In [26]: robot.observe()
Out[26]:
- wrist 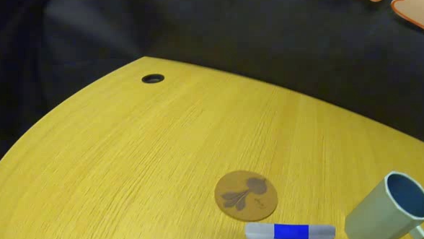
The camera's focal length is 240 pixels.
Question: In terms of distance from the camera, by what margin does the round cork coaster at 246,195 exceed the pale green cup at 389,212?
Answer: 11.2 centimetres farther.

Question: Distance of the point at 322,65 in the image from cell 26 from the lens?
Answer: That's 50.6 centimetres.

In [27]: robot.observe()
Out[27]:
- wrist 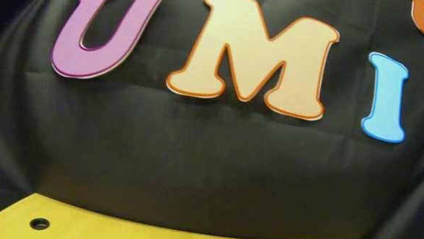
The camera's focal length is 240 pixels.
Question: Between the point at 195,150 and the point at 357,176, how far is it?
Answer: Around 40.6 centimetres.

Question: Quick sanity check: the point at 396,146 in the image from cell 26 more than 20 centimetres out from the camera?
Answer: yes

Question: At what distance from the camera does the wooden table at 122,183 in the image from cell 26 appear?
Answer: I'd estimate 27.7 centimetres.

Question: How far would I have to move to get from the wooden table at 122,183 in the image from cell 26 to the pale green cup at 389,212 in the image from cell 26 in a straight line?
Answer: The distance is about 31.6 centimetres.

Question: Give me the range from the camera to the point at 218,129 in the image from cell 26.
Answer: Estimated at 39.6 centimetres.

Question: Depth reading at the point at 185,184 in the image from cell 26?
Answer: It's roughly 28.4 centimetres from the lens.

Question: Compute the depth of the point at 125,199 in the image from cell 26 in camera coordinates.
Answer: Its depth is about 25.7 centimetres.

